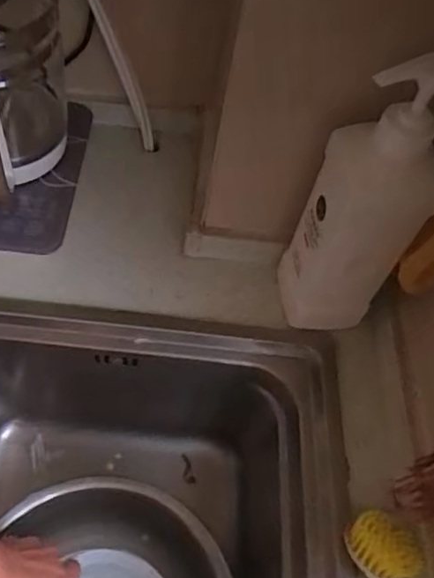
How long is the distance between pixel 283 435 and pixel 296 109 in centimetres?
35.9

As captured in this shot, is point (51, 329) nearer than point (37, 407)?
Yes

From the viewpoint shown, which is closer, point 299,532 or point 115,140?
point 299,532

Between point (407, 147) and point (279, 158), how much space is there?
0.982 ft

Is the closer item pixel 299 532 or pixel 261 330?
pixel 299 532

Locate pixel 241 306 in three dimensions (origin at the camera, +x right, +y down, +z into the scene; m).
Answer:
(0.025, 0.019, 0.596)

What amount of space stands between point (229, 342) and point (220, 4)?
0.548 m

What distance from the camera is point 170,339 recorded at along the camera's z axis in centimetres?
55.5

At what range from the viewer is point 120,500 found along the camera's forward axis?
0.641 metres

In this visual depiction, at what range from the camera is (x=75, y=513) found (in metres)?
0.631

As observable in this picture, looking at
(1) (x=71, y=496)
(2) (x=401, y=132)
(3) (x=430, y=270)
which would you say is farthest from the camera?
(1) (x=71, y=496)

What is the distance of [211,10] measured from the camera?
836 millimetres

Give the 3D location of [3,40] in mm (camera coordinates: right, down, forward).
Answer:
(-185, -214, 463)

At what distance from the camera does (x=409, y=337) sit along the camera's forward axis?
0.518 metres

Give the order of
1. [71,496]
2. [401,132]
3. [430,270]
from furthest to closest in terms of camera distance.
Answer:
1. [71,496]
2. [430,270]
3. [401,132]

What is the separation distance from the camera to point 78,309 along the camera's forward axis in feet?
1.807

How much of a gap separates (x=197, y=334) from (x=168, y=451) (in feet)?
0.726

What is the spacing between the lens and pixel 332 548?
472 millimetres

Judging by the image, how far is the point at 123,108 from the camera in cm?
68.4

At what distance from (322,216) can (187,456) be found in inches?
14.89

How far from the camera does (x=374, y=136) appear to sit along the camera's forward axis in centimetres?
42.0

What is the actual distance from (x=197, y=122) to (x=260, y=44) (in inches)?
6.50

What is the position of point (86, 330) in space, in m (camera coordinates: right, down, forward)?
(-0.132, 0.042, 0.545)
